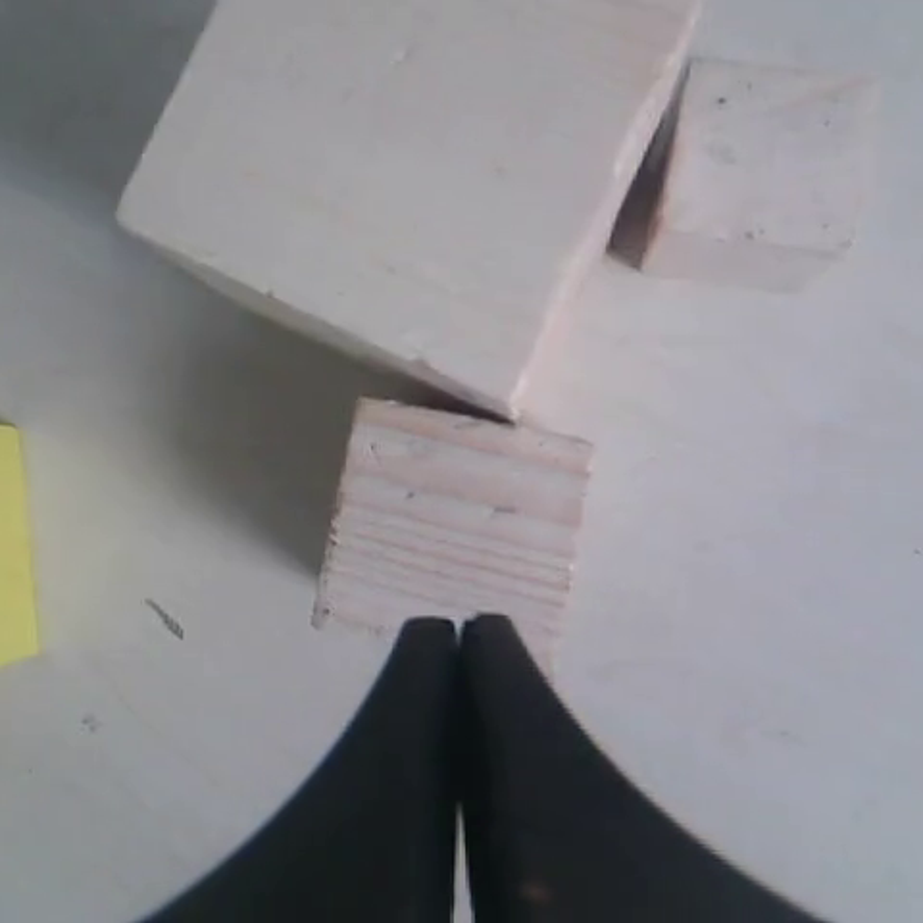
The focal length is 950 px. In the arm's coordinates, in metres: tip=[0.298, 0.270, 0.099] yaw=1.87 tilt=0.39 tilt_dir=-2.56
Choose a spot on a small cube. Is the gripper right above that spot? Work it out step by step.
Small cube: pixel (460, 508)
Spot straight below the gripper: (488, 599)
Offset right in the picture: about -0.006 m
Offset up in the picture: about 0.019 m
Picture right, in the arm's axes = (cos(yaw), sin(yaw)) = (cos(1.87), sin(1.87)) = (-0.295, 0.956)
Picture up, in the arm's axes = (-sin(yaw), cos(yaw)) = (-0.956, -0.295)
Move = offset right * picture right + offset up * picture up = -0.006 * (-0.295, 0.956) + 0.019 * (-0.956, -0.295) = (-0.016, -0.011) m
New position = tip + move = (0.298, 0.270) + (-0.016, -0.011) = (0.282, 0.259) m
Distance to move = sqrt((-0.016)^2 + (-0.011)^2) = 0.019 m
Lined up (within 0.02 m)? 0.019 < 0.02, so yes
